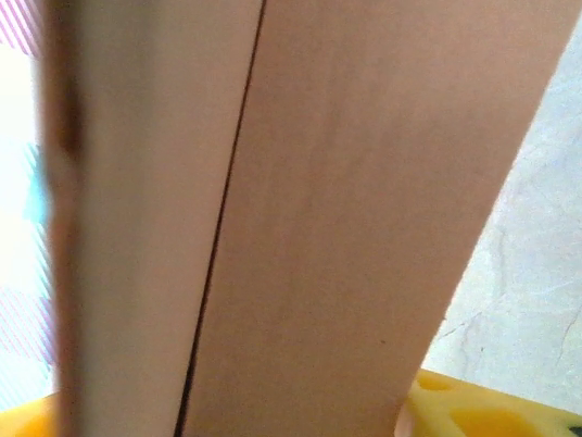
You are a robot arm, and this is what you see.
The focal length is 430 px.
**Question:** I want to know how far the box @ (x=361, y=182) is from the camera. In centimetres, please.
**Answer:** The depth is 6 centimetres.

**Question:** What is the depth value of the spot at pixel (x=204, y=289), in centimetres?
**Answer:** Looks like 6 centimetres.

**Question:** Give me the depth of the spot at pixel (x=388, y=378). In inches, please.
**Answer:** I'd estimate 3 inches.

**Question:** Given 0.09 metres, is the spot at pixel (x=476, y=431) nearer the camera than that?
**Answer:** yes

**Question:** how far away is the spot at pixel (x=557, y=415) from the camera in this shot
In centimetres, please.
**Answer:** I'd say 7 centimetres.

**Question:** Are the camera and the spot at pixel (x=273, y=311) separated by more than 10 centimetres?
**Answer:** no

